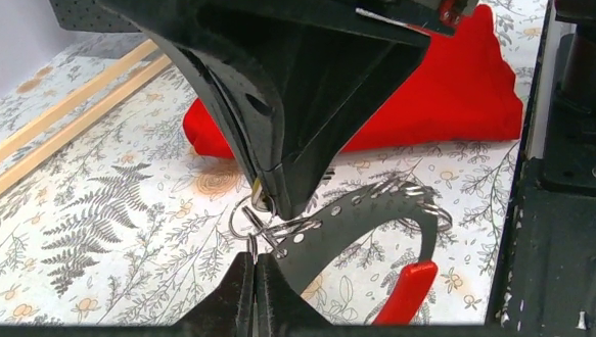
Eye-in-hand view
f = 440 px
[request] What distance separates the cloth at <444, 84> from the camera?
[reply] around 0.36 meters
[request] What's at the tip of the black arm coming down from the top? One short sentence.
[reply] Its tip is at a thin metal ring next to a curved grey piece.
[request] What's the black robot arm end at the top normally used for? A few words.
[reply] gripping and moving objects
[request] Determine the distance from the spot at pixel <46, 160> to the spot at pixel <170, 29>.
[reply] around 0.50 meters
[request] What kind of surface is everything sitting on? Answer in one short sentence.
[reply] Everything is on a light surface printed with flowers and leaves.
